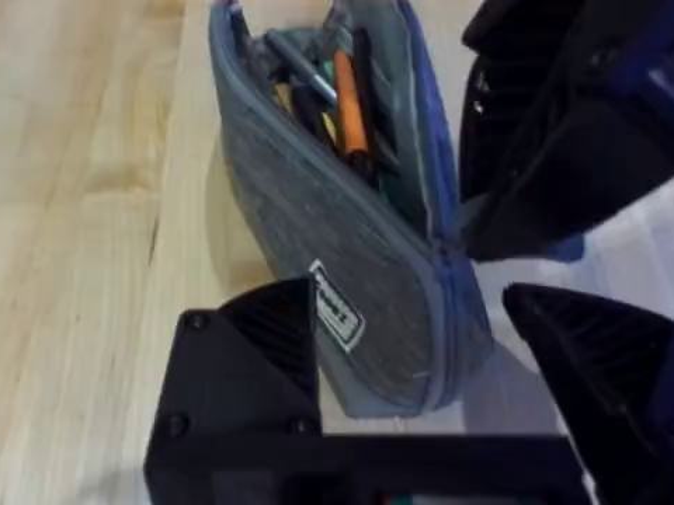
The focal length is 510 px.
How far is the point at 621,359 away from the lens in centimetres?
14.4

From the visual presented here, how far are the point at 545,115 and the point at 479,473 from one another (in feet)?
0.255

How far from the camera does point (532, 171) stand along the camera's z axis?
117mm

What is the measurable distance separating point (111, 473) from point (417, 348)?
15.4 centimetres

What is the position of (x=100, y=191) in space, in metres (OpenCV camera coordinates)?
(-0.142, -0.037, 0.298)

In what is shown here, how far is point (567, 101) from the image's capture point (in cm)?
10.8

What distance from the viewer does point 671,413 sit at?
122 millimetres

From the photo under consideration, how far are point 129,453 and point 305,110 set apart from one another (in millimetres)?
200

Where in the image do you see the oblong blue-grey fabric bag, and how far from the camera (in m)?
[336,239], 0.214 m

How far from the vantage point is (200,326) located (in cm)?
15.2

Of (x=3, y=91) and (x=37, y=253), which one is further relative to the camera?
(x=3, y=91)

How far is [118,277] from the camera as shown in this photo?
0.898 feet

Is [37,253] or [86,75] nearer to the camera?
[37,253]

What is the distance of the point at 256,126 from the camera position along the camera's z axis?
223mm

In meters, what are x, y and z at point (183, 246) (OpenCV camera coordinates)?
(-0.087, -0.004, 0.285)

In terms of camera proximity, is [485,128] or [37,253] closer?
[485,128]

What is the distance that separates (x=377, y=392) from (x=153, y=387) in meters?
0.111

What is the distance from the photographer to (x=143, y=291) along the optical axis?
271mm
